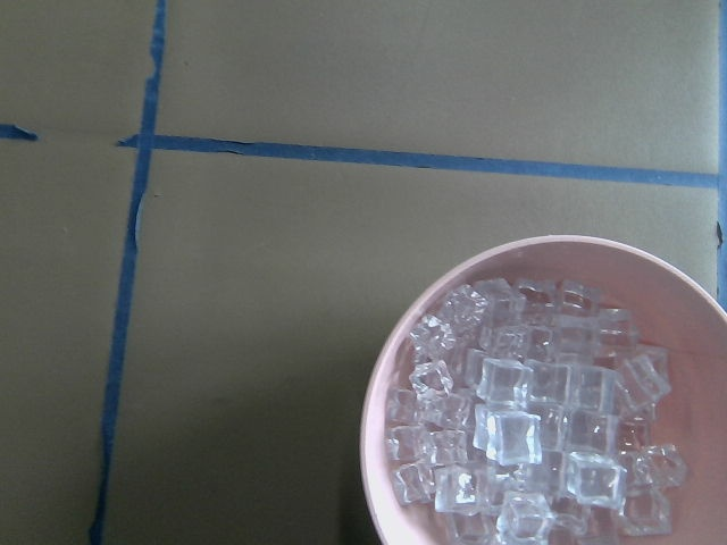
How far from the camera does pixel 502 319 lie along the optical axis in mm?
306

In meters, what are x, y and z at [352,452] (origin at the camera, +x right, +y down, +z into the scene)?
(-0.008, 0.120, 0.346)

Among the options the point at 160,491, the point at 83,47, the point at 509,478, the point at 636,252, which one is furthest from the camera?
the point at 83,47

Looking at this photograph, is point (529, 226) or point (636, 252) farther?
point (529, 226)

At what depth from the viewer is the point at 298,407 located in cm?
34.8

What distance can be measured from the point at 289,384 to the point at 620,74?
31.8 cm

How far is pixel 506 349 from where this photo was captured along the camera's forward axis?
0.993 feet

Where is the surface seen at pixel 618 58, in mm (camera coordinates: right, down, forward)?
(181, -152, 375)

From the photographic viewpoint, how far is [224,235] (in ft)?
1.173

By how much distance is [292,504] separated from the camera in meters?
0.342

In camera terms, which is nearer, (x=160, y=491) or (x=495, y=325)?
(x=495, y=325)

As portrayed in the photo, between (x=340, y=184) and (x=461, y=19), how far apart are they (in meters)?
0.148

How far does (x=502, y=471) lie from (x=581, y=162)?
21.5 centimetres

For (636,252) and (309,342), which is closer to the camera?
(636,252)

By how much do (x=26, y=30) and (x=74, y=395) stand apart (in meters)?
0.258

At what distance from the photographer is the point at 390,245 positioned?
35.9cm

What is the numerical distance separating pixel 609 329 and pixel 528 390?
0.198 ft

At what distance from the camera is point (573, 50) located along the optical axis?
37.5 cm

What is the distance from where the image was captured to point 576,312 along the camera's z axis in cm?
30.9

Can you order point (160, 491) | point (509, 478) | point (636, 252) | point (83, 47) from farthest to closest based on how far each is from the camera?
point (83, 47), point (160, 491), point (509, 478), point (636, 252)

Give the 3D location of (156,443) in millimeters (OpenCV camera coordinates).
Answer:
(-137, 113, 344)

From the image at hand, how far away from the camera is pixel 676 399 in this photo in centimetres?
30.8

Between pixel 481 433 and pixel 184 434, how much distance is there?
191mm
